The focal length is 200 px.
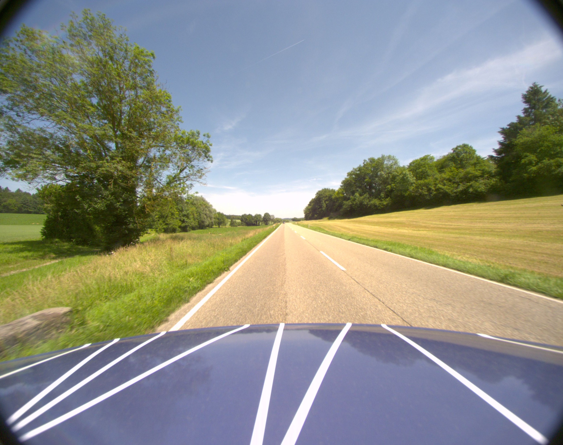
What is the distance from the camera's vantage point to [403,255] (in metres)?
9.61

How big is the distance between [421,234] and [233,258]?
2260cm

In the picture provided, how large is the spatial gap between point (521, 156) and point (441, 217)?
2795 cm

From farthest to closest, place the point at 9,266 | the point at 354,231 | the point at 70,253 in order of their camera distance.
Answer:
the point at 354,231, the point at 70,253, the point at 9,266

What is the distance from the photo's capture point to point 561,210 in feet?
74.6

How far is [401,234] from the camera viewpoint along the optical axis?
960 inches

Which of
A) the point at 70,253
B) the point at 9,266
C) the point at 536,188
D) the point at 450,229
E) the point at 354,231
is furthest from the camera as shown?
the point at 536,188

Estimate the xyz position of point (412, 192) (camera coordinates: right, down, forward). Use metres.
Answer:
(43.26, -10.73, 66.02)

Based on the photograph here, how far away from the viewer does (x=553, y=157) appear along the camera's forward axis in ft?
126

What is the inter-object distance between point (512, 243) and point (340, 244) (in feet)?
38.9

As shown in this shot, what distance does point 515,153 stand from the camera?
45.8 metres

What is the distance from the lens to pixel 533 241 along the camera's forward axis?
13700mm

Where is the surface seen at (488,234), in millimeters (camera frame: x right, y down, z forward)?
(18757, 896, 18041)

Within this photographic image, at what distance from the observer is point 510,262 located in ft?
33.2

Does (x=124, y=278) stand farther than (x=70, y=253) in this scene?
No

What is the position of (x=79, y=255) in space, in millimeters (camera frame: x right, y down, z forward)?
(-19264, 2922, 18749)

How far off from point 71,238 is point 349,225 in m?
46.2

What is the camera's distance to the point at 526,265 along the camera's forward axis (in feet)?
31.1

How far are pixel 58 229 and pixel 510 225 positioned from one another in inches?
2053

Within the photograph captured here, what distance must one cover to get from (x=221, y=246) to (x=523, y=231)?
26145 mm

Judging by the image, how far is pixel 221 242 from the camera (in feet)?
60.6

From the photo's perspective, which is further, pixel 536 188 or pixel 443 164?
pixel 443 164

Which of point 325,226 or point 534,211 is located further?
point 325,226
